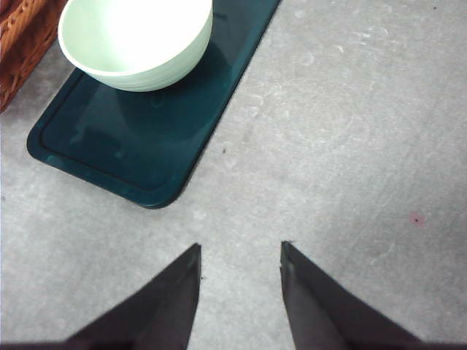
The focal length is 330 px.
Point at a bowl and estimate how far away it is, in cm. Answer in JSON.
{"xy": [135, 45], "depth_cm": 32.4}
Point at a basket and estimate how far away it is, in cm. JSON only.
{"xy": [28, 33], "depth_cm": 31.9}
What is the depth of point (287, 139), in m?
0.281
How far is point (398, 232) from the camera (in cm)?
24.1
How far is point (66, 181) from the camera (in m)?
0.296
